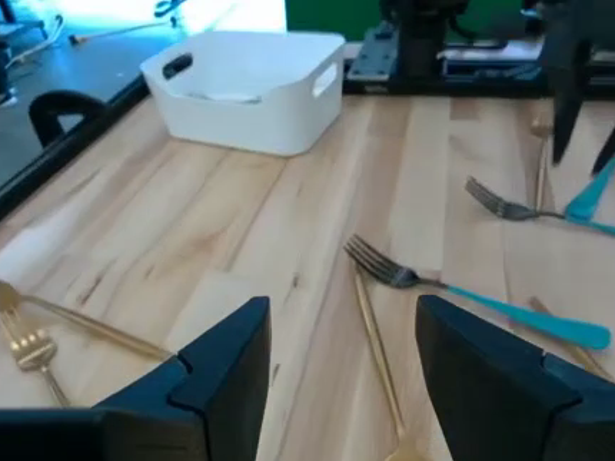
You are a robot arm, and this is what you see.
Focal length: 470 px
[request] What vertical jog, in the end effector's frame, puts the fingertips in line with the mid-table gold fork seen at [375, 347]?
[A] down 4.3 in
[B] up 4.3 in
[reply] A
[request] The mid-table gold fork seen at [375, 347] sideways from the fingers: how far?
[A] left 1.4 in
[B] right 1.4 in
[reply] B
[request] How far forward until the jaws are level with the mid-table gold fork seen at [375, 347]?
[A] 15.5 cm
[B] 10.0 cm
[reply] A
